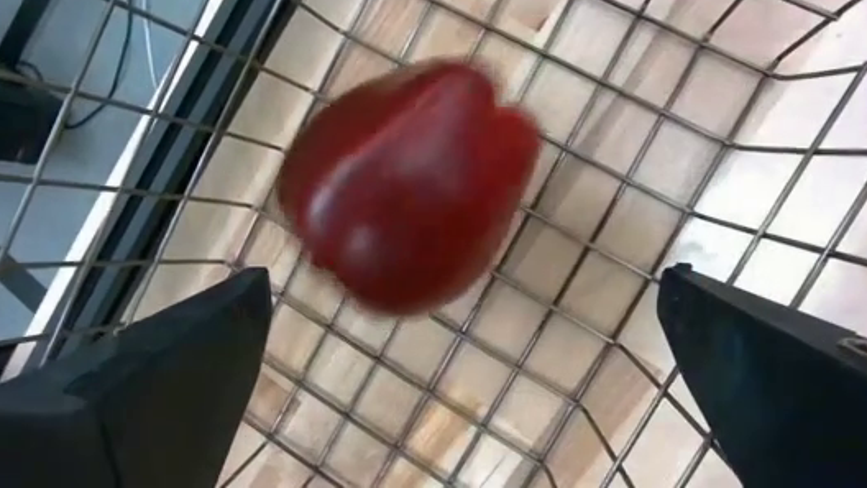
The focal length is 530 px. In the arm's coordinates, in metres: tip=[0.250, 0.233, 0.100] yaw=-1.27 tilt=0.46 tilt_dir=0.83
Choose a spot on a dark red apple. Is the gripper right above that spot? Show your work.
Dark red apple: pixel (408, 184)
Spot straight below the gripper: (498, 267)
Gap right in the image ≈ -0.024 m
Gap up in the image ≈ 0.025 m
Image right, in the arm's axes = (cos(yaw), sin(yaw)) = (cos(-1.27), sin(-1.27)) = (0.296, -0.955)
Image up, in the arm's axes = (-sin(yaw), cos(yaw)) = (0.955, 0.296)
Move = gap right · image right + gap up · image up = -0.024 · (0.296, -0.955) + 0.025 · (0.955, 0.296) = (0.017, 0.030) m
Goal = tip + move = (0.250, 0.233) + (0.017, 0.030) = (0.267, 0.263) m
Length of the move = √(0.017² + 0.030²) = 0.034 m
Lined up (within 0.02 m)? 0.034 ≥ 0.02, so no
